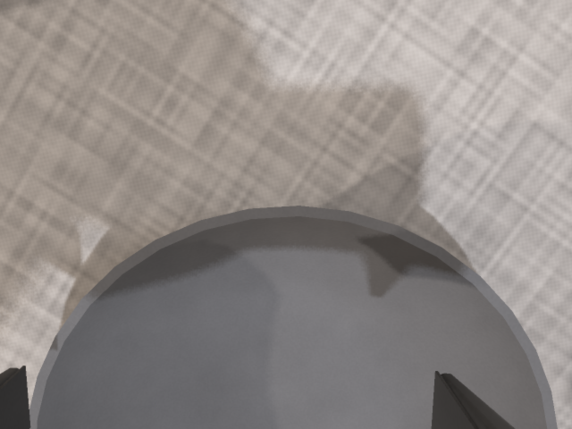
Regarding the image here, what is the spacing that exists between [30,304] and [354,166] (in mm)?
129

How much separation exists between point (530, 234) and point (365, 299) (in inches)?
2.53

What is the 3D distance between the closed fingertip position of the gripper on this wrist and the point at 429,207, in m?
0.100

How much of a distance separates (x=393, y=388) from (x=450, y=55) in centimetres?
12.0

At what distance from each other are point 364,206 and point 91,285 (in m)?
0.103

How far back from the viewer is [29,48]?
162mm

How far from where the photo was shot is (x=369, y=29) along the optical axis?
16.4 cm

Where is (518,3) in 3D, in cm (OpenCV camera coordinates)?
(7.7, -7.0, 16.5)

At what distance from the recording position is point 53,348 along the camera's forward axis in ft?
0.456

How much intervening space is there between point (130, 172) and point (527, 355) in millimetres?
139

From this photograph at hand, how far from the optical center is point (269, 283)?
0.557 ft

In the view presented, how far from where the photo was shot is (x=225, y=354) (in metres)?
0.177

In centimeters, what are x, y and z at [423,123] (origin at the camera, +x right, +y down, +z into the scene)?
(4.7, -3.1, 17.0)

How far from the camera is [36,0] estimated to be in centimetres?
15.9

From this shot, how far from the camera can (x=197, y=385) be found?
178 millimetres

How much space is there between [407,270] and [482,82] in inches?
2.77

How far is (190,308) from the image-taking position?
0.168m

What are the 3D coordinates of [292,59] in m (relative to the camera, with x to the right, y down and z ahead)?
(0.002, -0.053, 0.165)

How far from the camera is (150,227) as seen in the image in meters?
0.172
